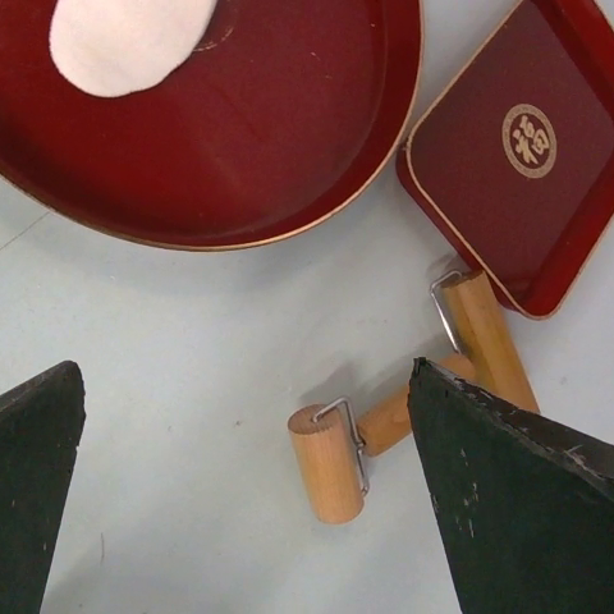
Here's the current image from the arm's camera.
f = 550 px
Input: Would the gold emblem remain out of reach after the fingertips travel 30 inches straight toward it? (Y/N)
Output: N.
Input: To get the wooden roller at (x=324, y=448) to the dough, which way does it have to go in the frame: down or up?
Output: up
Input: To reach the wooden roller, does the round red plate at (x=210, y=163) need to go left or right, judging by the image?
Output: right
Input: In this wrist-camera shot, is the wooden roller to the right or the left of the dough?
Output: right
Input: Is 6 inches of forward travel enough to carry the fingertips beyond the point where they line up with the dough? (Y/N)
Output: N.
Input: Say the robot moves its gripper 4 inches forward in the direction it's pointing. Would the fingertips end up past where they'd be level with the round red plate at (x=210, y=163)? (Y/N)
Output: N.
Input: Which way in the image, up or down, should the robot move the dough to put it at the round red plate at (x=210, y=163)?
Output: down
